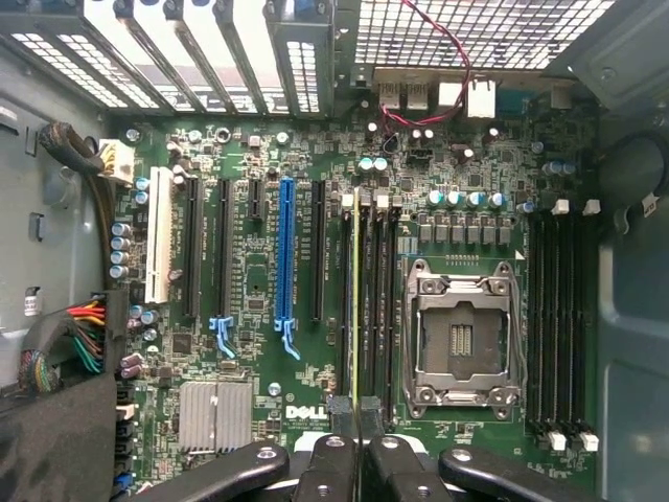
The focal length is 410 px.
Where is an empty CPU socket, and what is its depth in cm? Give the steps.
Pixel: (461, 335)
Edges: (460, 276), (461, 405)
Span in pixels = √((461 − 460)² + (405 − 276)²) = 129 px
True span ≈ 8.4 cm
Depth = focal length × true span ÷ span in pixels = 410 × 8.4 ÷ 129 = 26.7 cm
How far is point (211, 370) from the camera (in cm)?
26.9
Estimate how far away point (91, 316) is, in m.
0.237
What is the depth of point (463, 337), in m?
0.270
